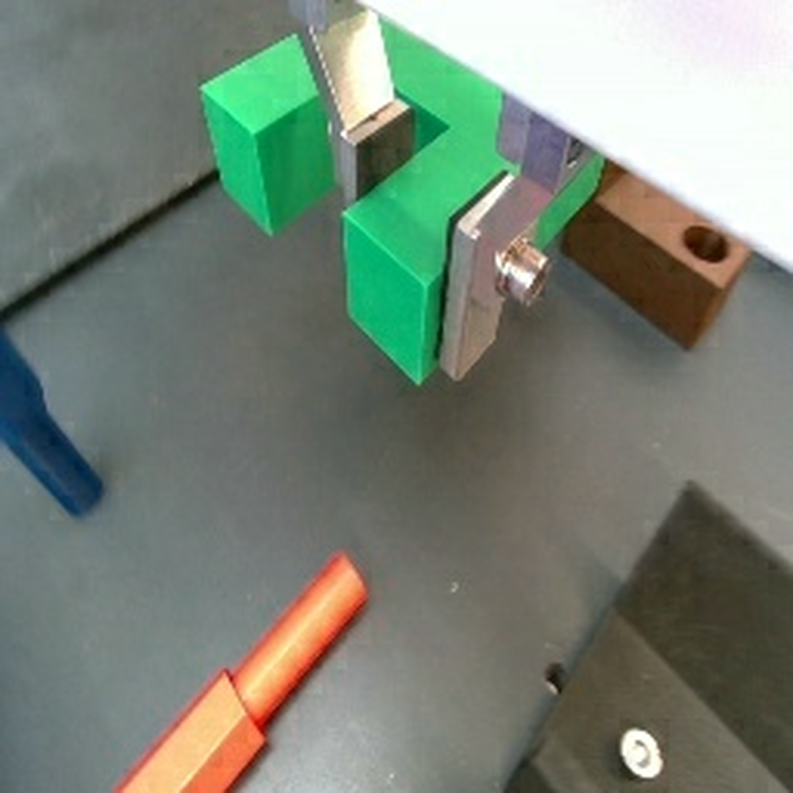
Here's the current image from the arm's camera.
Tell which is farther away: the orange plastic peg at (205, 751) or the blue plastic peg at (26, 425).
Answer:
The blue plastic peg.
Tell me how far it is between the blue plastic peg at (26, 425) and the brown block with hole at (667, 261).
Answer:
About 252 millimeters.
